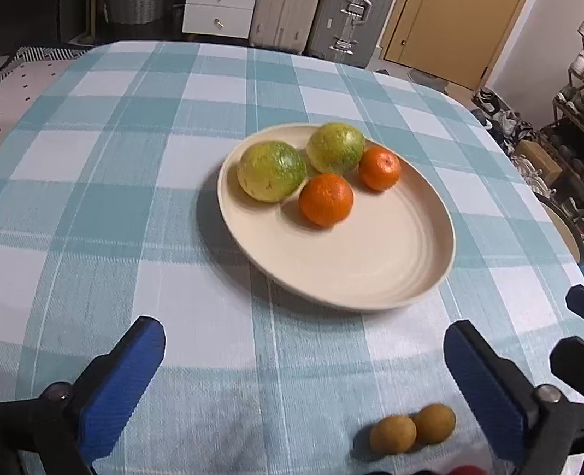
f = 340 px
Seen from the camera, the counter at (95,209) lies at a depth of 0.229 m.
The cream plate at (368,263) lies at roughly 0.253 m from the camera.
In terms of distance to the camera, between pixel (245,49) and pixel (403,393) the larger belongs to pixel (245,49).
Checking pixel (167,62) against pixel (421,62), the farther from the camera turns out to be pixel (421,62).
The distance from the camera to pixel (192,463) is 0.143 m.
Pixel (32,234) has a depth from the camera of 0.199 m.
